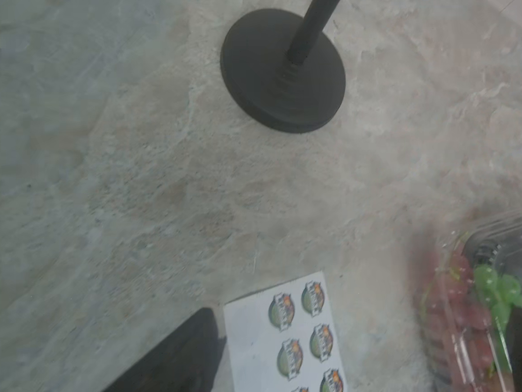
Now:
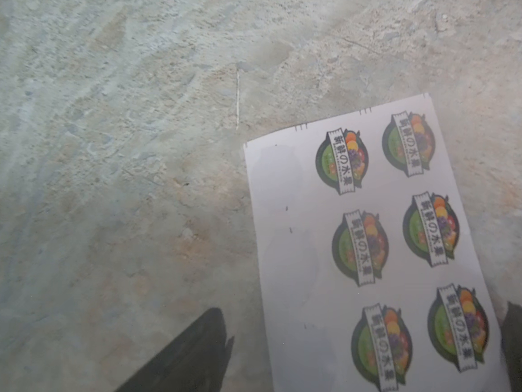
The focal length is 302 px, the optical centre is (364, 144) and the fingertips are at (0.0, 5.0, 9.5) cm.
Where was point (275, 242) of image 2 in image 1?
[245, 366]
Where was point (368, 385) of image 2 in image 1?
out of view
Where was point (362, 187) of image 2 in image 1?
[291, 325]
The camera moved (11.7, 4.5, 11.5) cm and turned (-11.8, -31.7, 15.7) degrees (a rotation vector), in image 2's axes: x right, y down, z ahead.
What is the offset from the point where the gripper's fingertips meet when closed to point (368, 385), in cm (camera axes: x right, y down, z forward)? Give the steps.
Same point in image 1: out of view, so can't triangulate
Depth by eye ≈ 9.4 cm
Right of the camera ≈ 0.1 cm
Down from the camera ≈ 7.0 cm
Offset = (right, down, depth) − fingertips = (0.1, 7.0, 9.4) − (0.0, 5.0, 9.5) = (0.1, 2.0, -0.1) cm
If I closed now, would that point be between the fingertips? maybe
